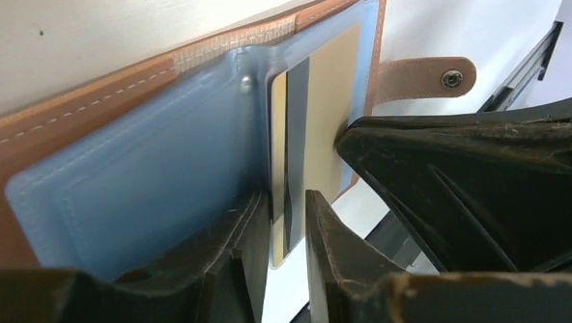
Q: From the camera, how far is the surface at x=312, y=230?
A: Maybe 102 mm.
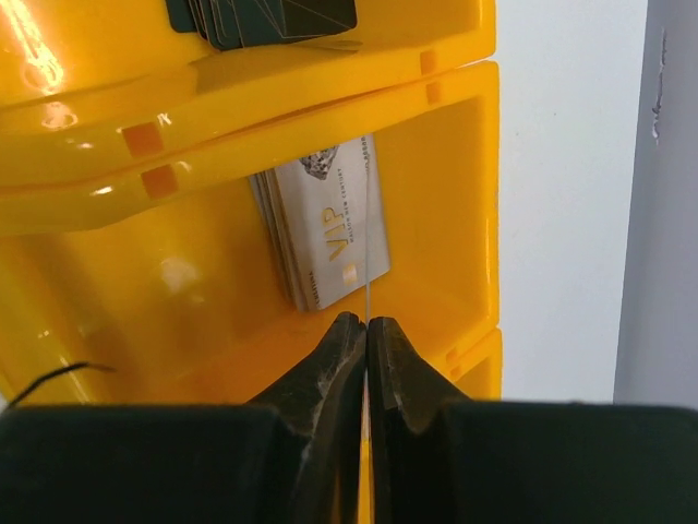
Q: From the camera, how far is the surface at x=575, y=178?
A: Maybe 380 mm.
